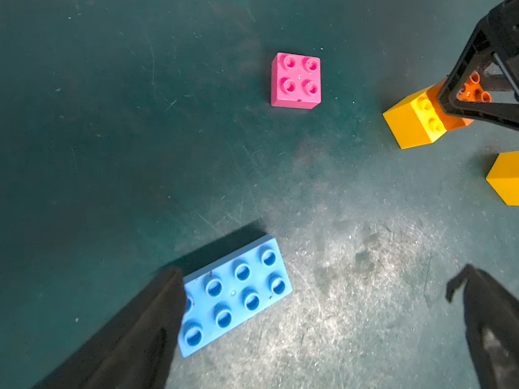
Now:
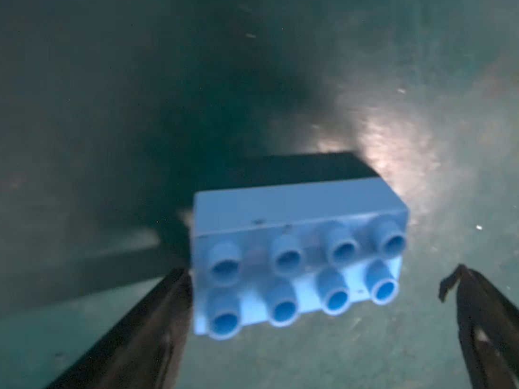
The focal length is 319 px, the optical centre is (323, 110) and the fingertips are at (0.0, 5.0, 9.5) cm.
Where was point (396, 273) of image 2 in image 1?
[284, 274]
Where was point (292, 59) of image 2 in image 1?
[192, 197]
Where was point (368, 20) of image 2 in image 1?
[222, 163]
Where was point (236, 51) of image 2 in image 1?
[165, 207]
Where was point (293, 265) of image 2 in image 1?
[220, 290]
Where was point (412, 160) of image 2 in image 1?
[281, 216]
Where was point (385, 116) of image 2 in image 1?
[252, 201]
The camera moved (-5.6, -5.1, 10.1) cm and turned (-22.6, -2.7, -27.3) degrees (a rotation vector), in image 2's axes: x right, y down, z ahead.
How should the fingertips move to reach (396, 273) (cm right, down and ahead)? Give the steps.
Match in image 1: (284, 274)
Lens distortion: small
With the camera's turn undone = (284, 274) rotated by (22.6, 2.7, 27.3) degrees = (266, 111)
Shift in y = 111 − 273 = -162 px
Pixels from centre = 111 − 110 = 1 px
Depth = (focal length × move down − pixels from centre × move ahead) ÷ shift = (319 × (-5.1) − 1 × 10.1) ÷ (-162) = (-1626.9 − 10.1) ÷ (-162) = -1637 ÷ (-162) = 10.1 cm
Right of the camera ≈ 2.3 cm
Down from the camera ≈ 4.8 cm
Offset = (right, down, depth) − fingertips = (2.3, 4.8, 10.1) − (0.0, 5.0, 9.5) = (2.3, -0.2, 0.6) cm
Between the fingers? maybe
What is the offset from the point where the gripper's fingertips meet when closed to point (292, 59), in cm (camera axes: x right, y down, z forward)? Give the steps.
Match in image 1: (192, 197)
Lens distortion: small
With the camera's turn undone = (192, 197) rotated by (22.6, 2.7, 27.3) degrees = (212, 8)
Shift in x = 212 − 292 = -80 px
Pixels from centre = 212 − 323 = -111 px
Depth = (focal length × move right − pixels from centre × move ahead) ÷ shift = (319 × (-5.6) − (-111) × 10.1) ÷ (-80) = (-1786.4 − (-1121.1)) ÷ (-80) = -665.3 ÷ (-80) = 8.3 cm
Right of the camera = (x − centre x) × depth ÷ focal length = (292 − 323) × 8.3 ÷ 319 = -0.8 cm
Down from the camera = (y − centre y) × depth ÷ focal length = (59 − 110) × 8.3 ÷ 319 = -1.3 cm
Offset = (right, down, depth) − fingertips = (-0.8, -1.3, 8.3) − (0.0, 5.0, 9.5) = (-0.8, -6.3, -1.2) cm
Between the fingers? no
